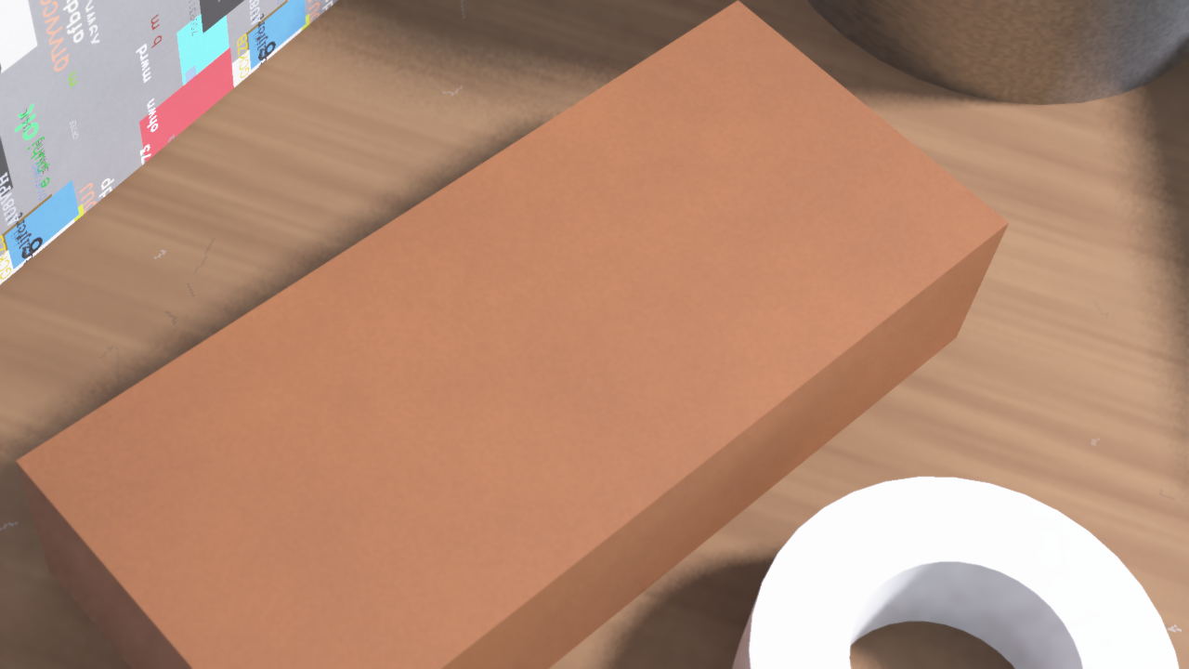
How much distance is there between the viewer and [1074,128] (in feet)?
1.091

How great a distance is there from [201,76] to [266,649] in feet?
0.376

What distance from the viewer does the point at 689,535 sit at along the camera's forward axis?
0.886 feet

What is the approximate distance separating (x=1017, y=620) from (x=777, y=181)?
0.237 feet

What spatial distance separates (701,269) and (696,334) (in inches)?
0.45

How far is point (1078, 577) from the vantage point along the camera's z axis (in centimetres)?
25.9

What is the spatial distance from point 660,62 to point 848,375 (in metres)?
0.058

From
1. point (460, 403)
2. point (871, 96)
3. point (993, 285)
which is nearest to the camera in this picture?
point (460, 403)

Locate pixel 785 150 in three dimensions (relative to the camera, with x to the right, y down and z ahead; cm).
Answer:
(2.9, -2.8, 28.3)

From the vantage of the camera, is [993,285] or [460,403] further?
[993,285]

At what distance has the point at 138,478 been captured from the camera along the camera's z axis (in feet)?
0.790

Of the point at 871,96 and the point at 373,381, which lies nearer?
the point at 373,381

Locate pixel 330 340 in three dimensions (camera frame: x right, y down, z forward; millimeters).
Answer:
(-36, 1, 256)

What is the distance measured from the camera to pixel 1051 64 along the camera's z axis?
32.6cm

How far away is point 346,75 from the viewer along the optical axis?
32.3 centimetres

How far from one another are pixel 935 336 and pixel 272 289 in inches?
4.12

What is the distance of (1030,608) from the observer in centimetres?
26.1

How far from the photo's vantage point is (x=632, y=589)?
10.54 inches

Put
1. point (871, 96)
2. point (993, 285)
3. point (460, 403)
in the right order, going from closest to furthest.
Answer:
point (460, 403)
point (993, 285)
point (871, 96)

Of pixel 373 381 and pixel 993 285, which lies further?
pixel 993 285

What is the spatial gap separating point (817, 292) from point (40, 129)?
4.59 inches

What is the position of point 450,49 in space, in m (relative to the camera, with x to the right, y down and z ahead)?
(-0.025, -0.050, 0.329)

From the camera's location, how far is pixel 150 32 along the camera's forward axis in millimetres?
287
